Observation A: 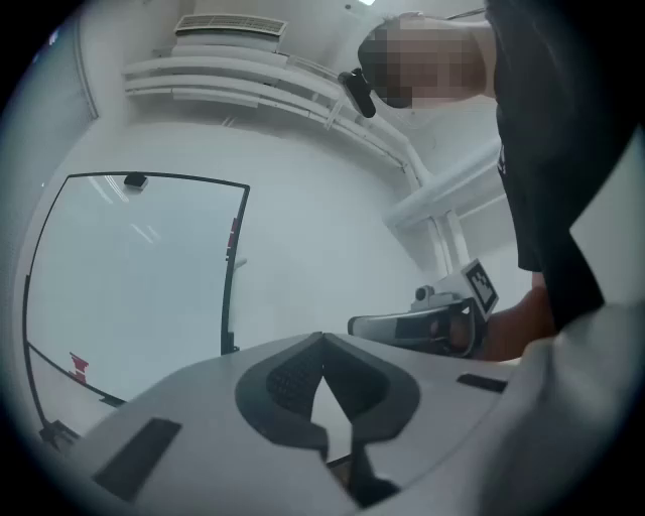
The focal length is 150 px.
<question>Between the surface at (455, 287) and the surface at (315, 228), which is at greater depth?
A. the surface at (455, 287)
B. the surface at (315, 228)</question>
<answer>B</answer>
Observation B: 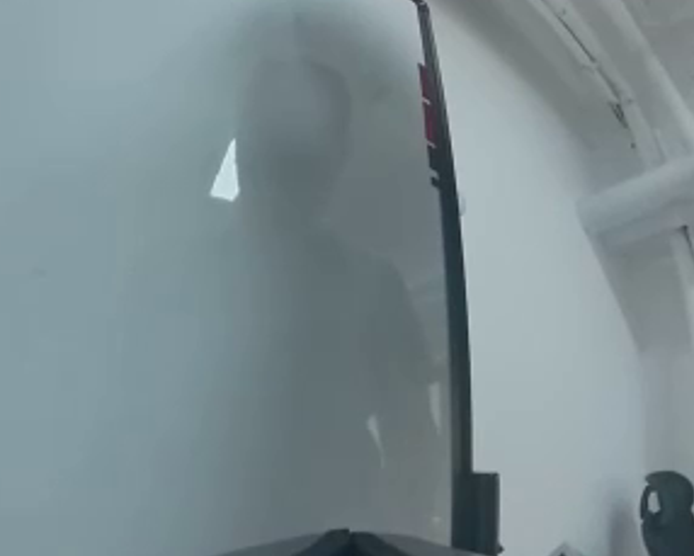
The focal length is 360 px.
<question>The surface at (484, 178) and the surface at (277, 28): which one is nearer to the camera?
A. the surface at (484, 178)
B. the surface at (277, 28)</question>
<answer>B</answer>
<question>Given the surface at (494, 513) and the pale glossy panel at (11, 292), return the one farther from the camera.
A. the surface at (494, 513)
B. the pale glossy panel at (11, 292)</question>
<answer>A</answer>
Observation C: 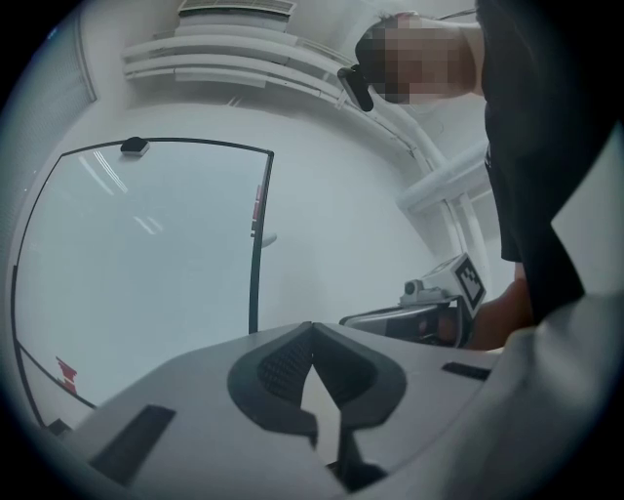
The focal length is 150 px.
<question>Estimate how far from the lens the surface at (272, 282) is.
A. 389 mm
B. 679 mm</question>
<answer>B</answer>
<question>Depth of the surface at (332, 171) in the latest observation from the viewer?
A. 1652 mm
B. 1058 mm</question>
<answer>B</answer>
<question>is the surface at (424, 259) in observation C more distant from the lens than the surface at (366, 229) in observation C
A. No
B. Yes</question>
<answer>B</answer>
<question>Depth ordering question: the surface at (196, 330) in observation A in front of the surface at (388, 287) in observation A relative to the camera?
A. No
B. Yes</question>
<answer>B</answer>
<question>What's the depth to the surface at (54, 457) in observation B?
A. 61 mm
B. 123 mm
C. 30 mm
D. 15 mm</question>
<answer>B</answer>
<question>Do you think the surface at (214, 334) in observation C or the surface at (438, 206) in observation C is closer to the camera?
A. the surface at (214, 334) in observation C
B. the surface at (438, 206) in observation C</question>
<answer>A</answer>
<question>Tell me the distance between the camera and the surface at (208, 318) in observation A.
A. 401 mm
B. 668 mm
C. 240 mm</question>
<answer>A</answer>
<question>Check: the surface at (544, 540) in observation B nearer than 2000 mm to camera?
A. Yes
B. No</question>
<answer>A</answer>
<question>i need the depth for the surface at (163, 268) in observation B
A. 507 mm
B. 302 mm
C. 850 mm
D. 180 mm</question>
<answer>D</answer>
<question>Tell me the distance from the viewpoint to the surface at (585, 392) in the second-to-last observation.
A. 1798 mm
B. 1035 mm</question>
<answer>B</answer>
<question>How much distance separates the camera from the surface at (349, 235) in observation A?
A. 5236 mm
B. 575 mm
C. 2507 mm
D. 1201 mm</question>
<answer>D</answer>
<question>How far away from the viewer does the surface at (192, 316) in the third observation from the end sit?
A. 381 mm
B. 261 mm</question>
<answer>A</answer>
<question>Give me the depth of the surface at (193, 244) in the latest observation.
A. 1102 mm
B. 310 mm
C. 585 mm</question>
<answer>B</answer>
